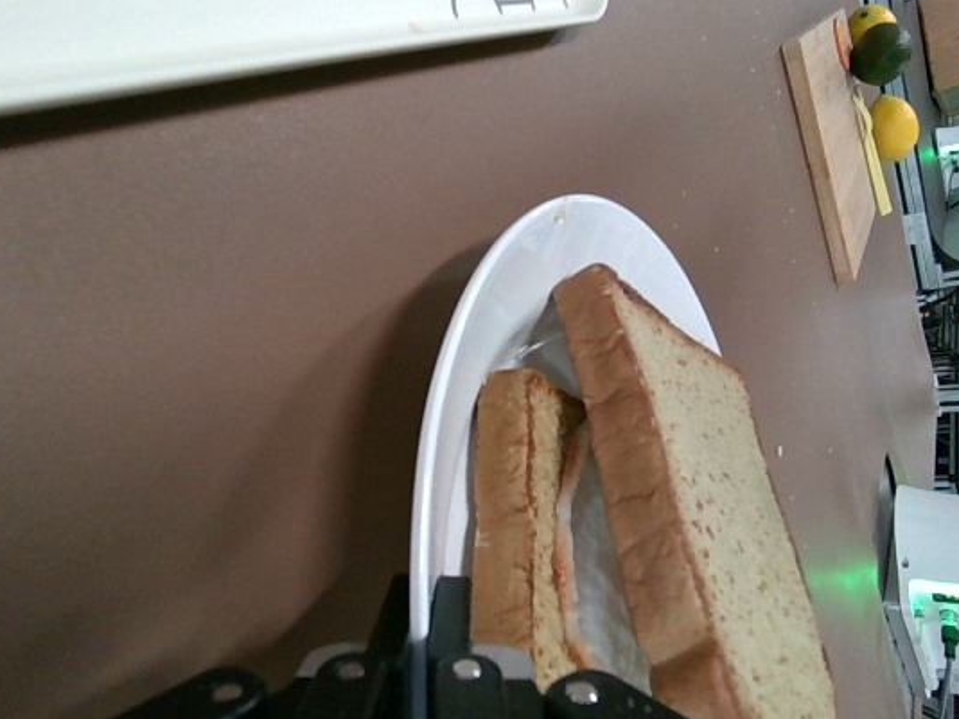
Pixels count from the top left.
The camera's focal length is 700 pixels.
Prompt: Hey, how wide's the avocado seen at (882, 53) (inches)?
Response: 2.3

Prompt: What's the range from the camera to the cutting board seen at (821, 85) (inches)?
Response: 27.1

